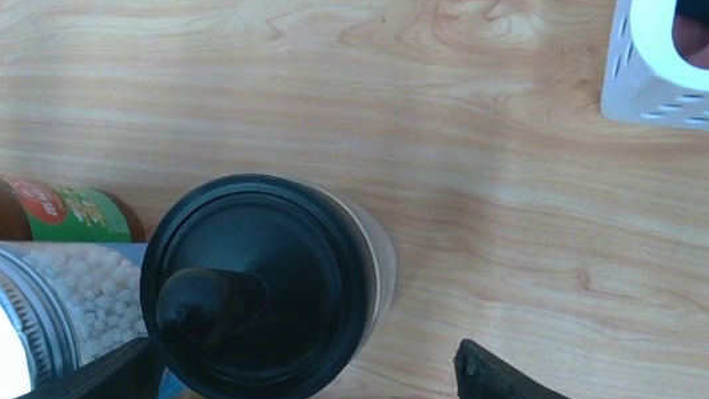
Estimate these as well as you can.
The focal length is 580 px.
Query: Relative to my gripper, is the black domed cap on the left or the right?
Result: left
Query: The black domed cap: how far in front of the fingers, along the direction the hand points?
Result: 0.5 inches from the fingertips.
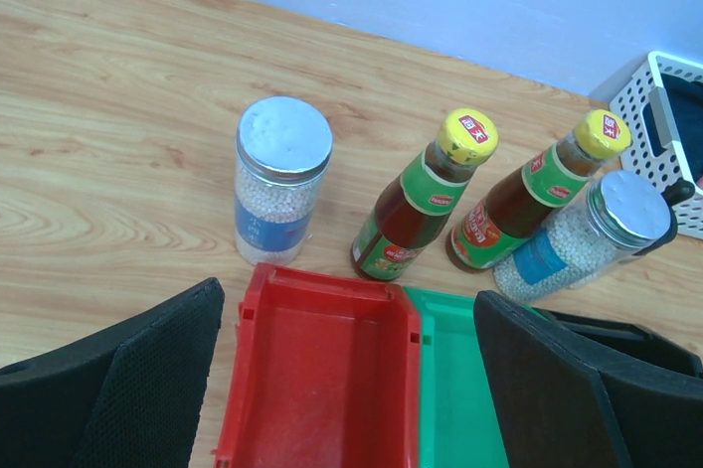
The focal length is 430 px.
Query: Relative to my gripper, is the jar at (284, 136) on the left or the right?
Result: left
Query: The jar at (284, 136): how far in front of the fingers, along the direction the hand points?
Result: 5.0 inches from the fingertips.
